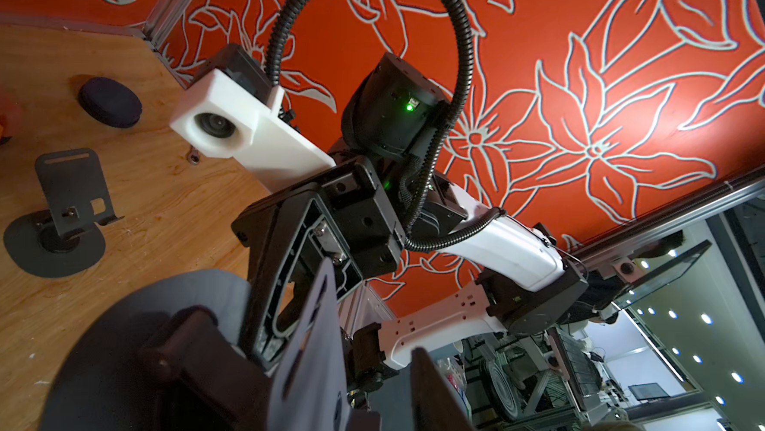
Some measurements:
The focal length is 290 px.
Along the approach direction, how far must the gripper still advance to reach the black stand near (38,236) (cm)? 21.6
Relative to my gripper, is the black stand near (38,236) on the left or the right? left
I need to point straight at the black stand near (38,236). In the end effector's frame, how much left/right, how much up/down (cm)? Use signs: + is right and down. [-36.4, 10.0]
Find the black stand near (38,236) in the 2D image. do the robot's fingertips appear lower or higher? lower
